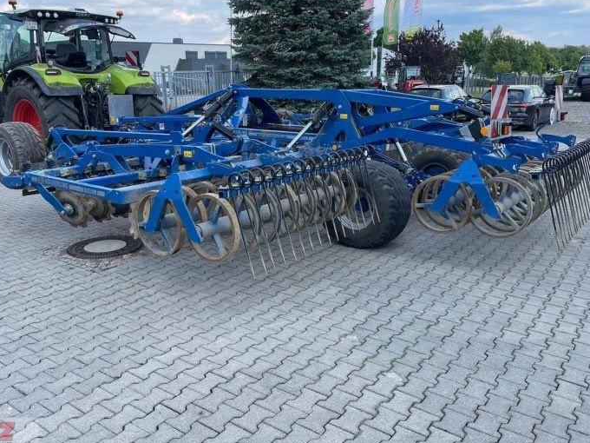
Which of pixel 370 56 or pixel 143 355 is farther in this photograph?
pixel 370 56

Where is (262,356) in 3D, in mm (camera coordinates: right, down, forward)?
(-212, 878, 3728)

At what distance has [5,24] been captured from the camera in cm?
953

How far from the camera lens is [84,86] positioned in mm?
9306

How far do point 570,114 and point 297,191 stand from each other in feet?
73.8

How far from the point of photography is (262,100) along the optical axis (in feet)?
24.0

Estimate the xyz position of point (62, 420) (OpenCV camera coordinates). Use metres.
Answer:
(-1.24, 1.06, 3.02)

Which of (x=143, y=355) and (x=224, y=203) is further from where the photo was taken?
(x=224, y=203)

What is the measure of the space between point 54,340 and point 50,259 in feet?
6.09

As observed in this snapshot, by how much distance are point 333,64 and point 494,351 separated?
11002mm

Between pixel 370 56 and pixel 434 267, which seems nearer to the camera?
pixel 434 267

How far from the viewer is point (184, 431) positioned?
295 cm

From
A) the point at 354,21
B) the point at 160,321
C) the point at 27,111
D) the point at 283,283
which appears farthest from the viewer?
the point at 354,21

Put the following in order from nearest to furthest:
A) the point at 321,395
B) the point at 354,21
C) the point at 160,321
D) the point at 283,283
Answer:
1. the point at 321,395
2. the point at 160,321
3. the point at 283,283
4. the point at 354,21

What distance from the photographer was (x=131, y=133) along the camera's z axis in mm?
6102

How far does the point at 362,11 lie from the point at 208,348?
1180 cm

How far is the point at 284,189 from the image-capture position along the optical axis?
5105 mm

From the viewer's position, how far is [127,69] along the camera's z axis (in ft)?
33.0

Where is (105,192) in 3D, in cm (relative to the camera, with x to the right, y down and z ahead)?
(-164, -25, 492)

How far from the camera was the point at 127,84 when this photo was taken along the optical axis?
9.65 metres

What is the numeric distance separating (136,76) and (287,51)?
4.71 m

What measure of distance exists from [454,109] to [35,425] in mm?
4505

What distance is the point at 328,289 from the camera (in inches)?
190
